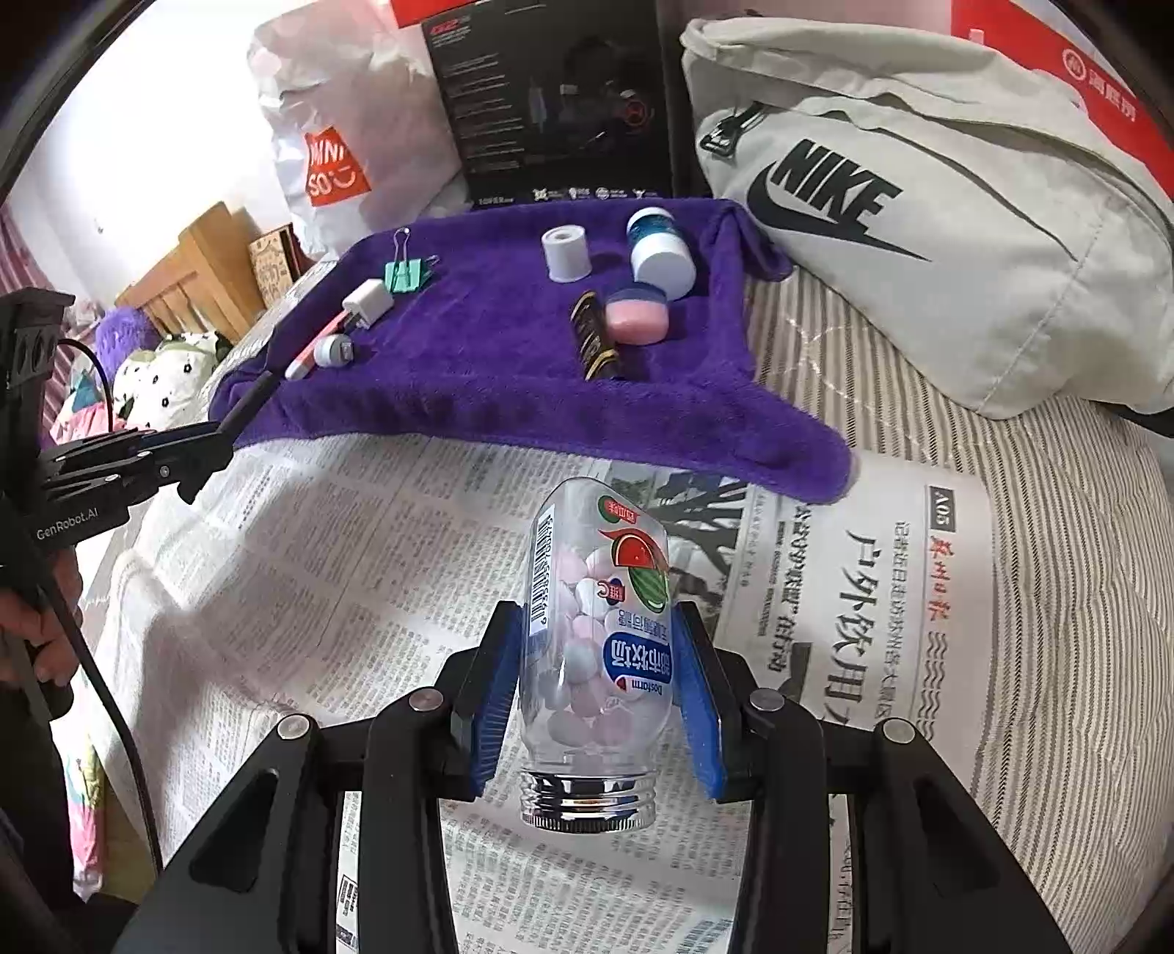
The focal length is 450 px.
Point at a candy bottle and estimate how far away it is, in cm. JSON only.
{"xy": [596, 657], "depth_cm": 9.5}
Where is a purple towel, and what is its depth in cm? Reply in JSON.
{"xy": [475, 356], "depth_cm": 25.0}
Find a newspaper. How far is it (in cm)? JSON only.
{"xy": [323, 577], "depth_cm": 19.0}
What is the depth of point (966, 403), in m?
0.19
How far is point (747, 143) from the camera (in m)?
0.23
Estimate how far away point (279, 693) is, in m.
0.15
